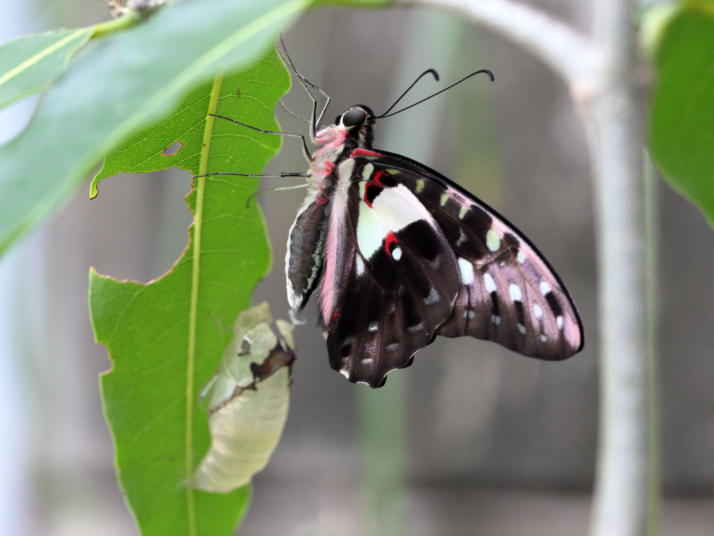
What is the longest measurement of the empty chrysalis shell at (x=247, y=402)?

It comes to about 2.6cm.

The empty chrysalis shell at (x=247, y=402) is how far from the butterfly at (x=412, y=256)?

3.0cm

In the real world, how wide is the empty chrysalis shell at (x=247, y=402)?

Roughly 1.2cm.

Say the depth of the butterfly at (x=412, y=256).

11.6cm or so.

